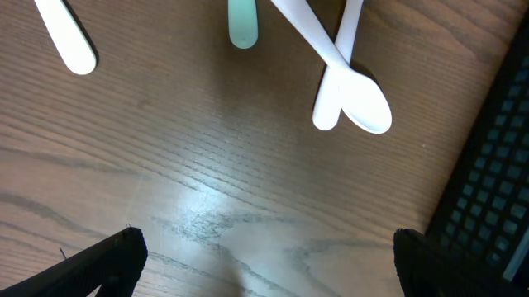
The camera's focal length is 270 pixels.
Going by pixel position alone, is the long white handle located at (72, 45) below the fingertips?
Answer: no
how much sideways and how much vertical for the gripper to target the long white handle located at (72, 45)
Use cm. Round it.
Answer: 15 centimetres to the left / 5 centimetres up
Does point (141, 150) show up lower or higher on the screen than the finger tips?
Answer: higher
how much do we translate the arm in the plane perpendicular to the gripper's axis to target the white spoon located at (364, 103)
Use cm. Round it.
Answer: 8 centimetres to the right / 1 centimetre up
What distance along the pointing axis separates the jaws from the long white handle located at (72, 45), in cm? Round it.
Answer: 14 centimetres
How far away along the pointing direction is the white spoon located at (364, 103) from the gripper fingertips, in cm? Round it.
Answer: 14 centimetres
